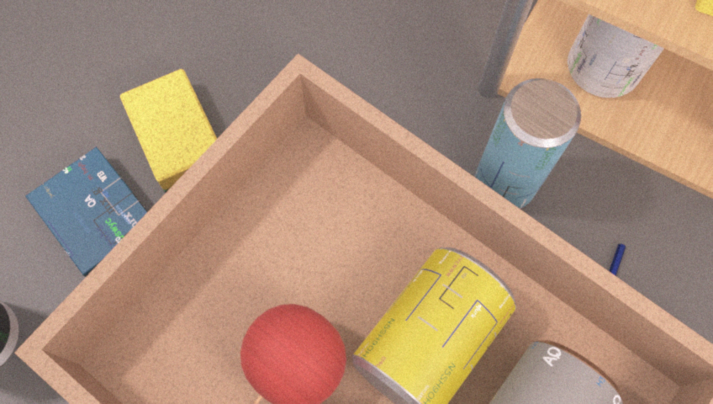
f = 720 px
camera to the box at (87, 209) distance pls
Use cm. 57.7 centimeters
The sponge at (169, 125) vs the can at (435, 330), which is nearer the lens? The can
In the actual world, the can at (435, 330) is how far from point (493, 265)? Use cm. 11.5 centimeters
How far is the box at (87, 209) away from the sponge at (169, 125)? Use cm. 9.4 centimeters
Can you tell how much farther the camera is from point (298, 180) than from point (596, 286)? Use cm. 10.0 centimeters
What is the depth value of point (611, 66)? Use cm. 58.4 centimeters
Measure point (298, 180) to point (248, 305), straight line. Use cm. 11.4 centimeters
